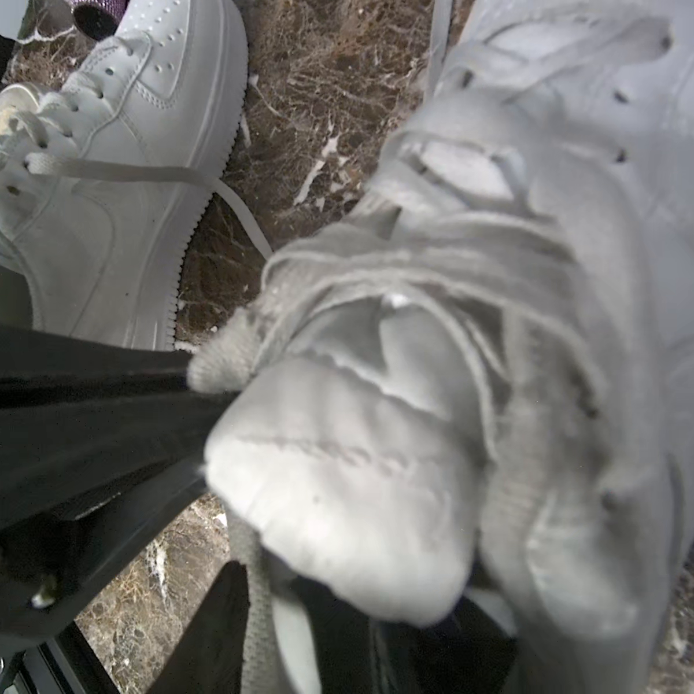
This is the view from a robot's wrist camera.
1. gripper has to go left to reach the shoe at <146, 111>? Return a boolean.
true
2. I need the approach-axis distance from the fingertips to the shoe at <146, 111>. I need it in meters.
0.17 metres or so.
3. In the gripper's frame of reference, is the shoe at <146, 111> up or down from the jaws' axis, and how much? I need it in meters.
It's 0.10 metres up.
